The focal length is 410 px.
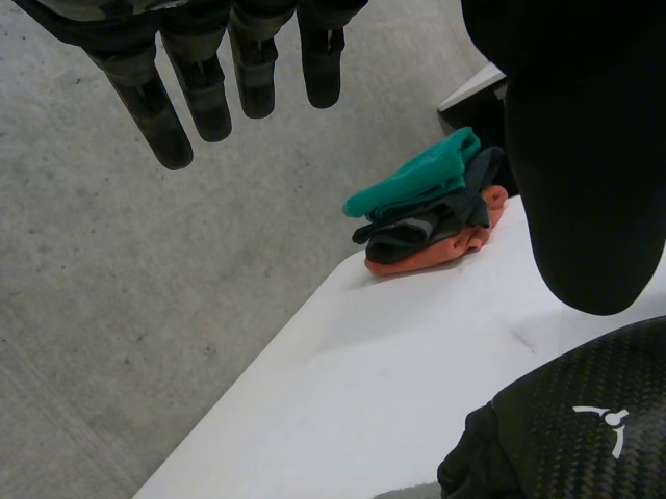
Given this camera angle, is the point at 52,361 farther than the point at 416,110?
No

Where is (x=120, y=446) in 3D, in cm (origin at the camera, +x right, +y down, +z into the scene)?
(-30.5, 27.7, 57.8)

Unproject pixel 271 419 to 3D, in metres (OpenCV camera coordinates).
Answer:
(-0.083, 0.221, 0.539)

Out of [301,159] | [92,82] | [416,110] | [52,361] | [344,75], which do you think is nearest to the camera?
[52,361]

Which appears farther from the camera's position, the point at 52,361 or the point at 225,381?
the point at 225,381

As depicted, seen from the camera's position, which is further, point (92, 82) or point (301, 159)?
point (301, 159)

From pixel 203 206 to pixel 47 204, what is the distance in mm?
254

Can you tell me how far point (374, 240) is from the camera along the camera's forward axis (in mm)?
695

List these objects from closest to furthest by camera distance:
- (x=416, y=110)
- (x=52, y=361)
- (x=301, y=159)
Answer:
1. (x=52, y=361)
2. (x=301, y=159)
3. (x=416, y=110)

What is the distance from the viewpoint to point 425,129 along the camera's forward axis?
1580mm

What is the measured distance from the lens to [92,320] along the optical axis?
0.593 metres

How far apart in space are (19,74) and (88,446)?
1.806 feet

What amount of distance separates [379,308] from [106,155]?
1.679 feet

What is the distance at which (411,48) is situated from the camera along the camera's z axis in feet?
5.508

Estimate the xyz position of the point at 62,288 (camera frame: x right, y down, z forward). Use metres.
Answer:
(-0.385, 0.050, 0.576)

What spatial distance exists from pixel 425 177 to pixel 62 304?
553 mm

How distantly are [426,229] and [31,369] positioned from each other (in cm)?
57.4

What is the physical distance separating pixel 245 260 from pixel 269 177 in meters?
0.214

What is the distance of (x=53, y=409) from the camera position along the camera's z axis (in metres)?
0.533

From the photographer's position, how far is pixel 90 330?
587 mm

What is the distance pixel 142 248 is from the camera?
0.672 metres

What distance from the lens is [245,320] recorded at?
2.566 feet

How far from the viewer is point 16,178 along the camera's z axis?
0.568 meters
